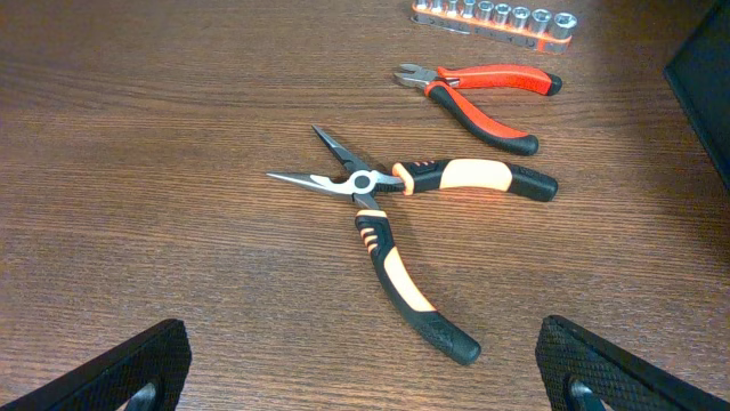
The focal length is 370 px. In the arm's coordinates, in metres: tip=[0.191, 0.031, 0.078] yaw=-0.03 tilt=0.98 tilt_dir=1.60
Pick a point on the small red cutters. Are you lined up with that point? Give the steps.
Small red cutters: at (500, 78)
Spot straight below the gripper: (378, 375)
Offset right in the picture: about 0.085 m
Offset up in the picture: about 0.184 m
Picture right, in the arm's axes = (cos(yaw), sin(yaw)) = (cos(-0.03), sin(-0.03)) = (1.000, -0.030)
Picture up, in the arm's axes = (-sin(yaw), cos(yaw)) = (0.030, 1.000)
Move = offset right * picture right + offset up * picture up = 0.085 * (1.000, -0.030) + 0.184 * (0.030, 1.000) = (0.091, 0.181) m
Target = tip + move = (0.191, 0.031) + (0.091, 0.181) = (0.282, 0.212) m
Length of the move = sqrt(0.091^2 + 0.181^2) = 0.203 m
Lined up (within 0.02 m)? 0.203 >= 0.02, so no
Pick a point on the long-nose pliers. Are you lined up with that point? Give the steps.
Long-nose pliers: at (394, 184)
Spot straight below the gripper: (378, 375)
Offset right in the picture: about 0.010 m
Offset up in the picture: about 0.098 m
Picture right, in the arm's axes = (cos(yaw), sin(yaw)) = (cos(-0.03), sin(-0.03)) = (1.000, -0.030)
Picture up, in the arm's axes = (-sin(yaw), cos(yaw)) = (0.030, 1.000)
Move = offset right * picture right + offset up * picture up = 0.010 * (1.000, -0.030) + 0.098 * (0.030, 1.000) = (0.013, 0.098) m
Target = tip + move = (0.191, 0.031) + (0.013, 0.098) = (0.204, 0.129) m
Length of the move = sqrt(0.013^2 + 0.098^2) = 0.099 m
Lined up (within 0.02 m)? 0.099 >= 0.02, so no
